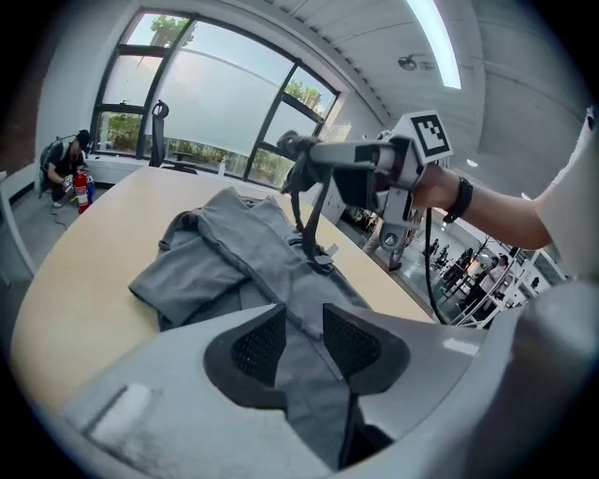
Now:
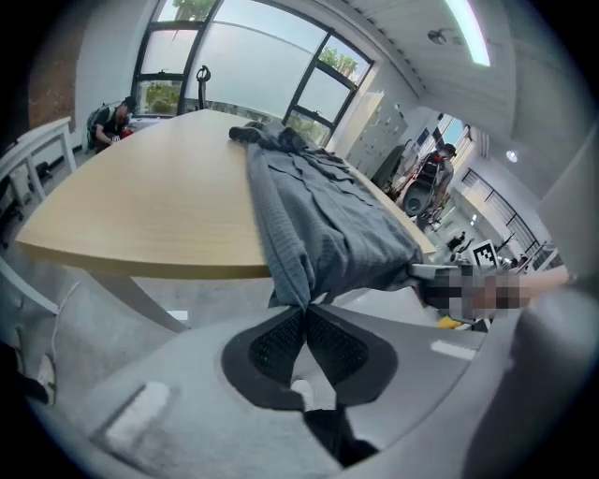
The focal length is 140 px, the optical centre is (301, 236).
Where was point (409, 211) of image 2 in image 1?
[386, 246]
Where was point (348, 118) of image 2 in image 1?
hidden
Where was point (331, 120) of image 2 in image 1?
hidden
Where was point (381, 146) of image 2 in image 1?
hidden
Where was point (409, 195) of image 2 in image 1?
[384, 230]
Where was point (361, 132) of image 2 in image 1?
hidden
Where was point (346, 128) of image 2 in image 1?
hidden
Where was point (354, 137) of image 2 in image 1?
hidden
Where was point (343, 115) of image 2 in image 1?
hidden
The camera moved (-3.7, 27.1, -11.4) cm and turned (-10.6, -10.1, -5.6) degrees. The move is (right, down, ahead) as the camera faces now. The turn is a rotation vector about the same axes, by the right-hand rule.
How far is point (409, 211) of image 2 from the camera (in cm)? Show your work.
Match in image 1: (386, 246)
Lens distortion: too large to triangulate
Depth ≈ 147.4 cm
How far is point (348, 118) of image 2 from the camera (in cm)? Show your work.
Match in image 1: hidden, so can't triangulate
Depth ≈ 188.0 cm
